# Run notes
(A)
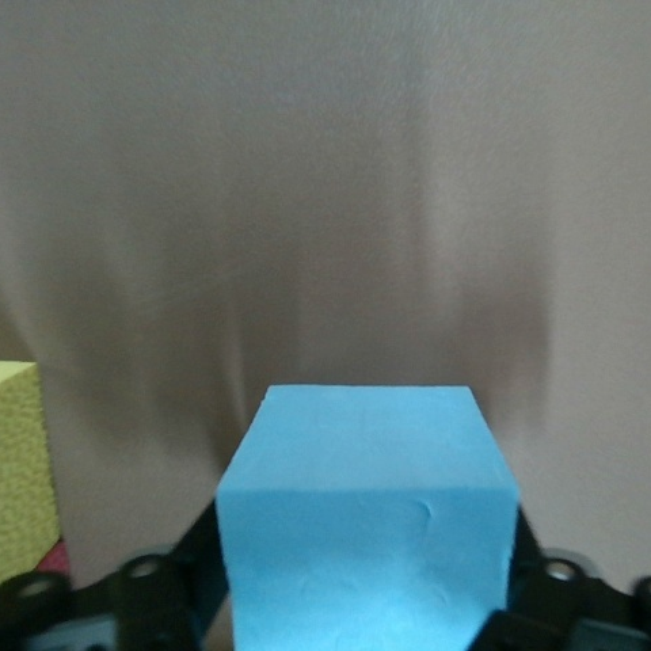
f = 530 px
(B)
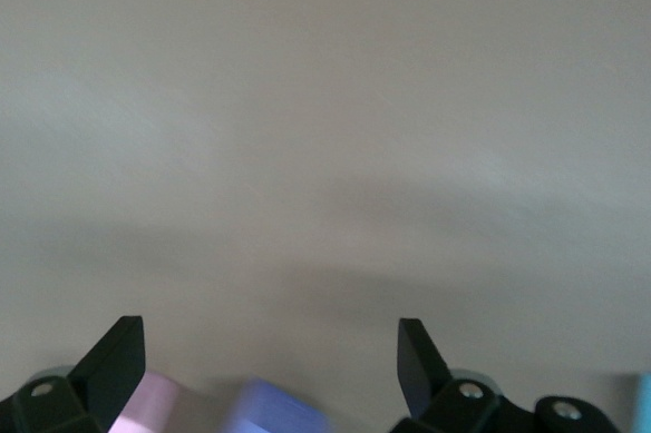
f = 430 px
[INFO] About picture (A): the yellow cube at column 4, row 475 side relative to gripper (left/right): left
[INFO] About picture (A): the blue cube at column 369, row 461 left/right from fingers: 0.4 cm to the right
